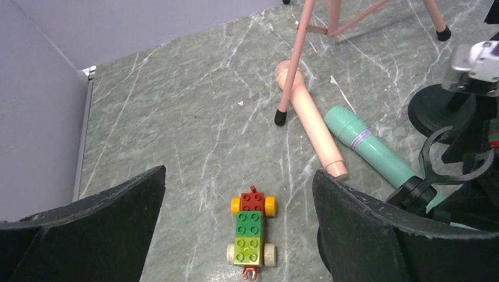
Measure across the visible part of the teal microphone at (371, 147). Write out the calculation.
Real size ≈ 3.3 cm
Edge pixels: (363, 157), (379, 140)
Apparent size = sqrt((379 - 363)^2 + (157 - 140)^2) = 23 px
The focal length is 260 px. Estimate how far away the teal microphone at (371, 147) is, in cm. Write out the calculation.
Distance = focal length * real size / apparent size = 260 * 3.3 / 23 = 37.3 cm
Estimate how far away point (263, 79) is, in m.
0.508
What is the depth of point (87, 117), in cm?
55.4
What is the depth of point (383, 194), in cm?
35.3
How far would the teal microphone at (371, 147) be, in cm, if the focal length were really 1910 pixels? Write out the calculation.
Distance = focal length * real size / apparent size = 1910 * 3.3 / 23 = 274.0 cm
